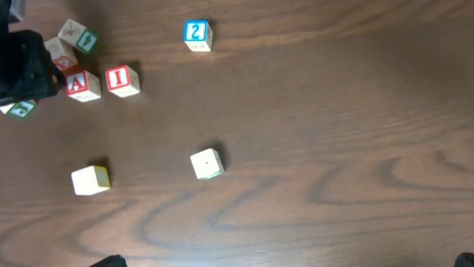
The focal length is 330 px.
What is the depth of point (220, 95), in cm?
45.7
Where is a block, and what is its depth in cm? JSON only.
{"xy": [90, 178], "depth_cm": 42.1}
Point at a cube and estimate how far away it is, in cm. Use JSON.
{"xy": [121, 76], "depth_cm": 43.6}
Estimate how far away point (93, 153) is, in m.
0.457
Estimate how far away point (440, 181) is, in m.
0.426
